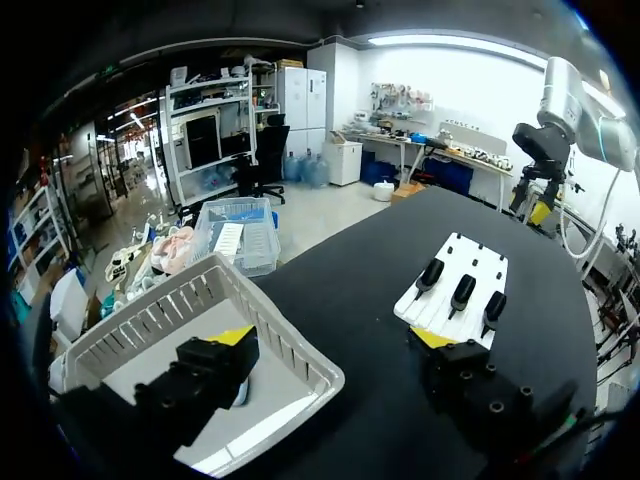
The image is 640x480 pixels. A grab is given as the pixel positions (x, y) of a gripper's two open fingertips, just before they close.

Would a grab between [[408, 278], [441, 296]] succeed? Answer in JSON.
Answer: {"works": true}

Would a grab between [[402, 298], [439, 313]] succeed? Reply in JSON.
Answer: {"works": false, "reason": "slips"}

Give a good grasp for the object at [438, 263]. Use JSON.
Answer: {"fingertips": [[414, 277], [439, 291]]}

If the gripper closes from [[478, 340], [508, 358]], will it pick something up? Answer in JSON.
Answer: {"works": false, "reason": "misses"}

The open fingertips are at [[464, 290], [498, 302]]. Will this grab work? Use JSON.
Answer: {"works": false, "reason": "slips"}

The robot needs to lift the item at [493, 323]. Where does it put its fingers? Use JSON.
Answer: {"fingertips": [[476, 310], [501, 326]]}

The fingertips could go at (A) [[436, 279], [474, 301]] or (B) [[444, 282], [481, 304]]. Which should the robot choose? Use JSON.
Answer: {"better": "B", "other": "blocked"}

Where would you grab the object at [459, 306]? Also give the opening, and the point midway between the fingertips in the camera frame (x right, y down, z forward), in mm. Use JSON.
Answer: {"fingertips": [[445, 293], [471, 308]], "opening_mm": 48, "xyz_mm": [187, 75, 273]}

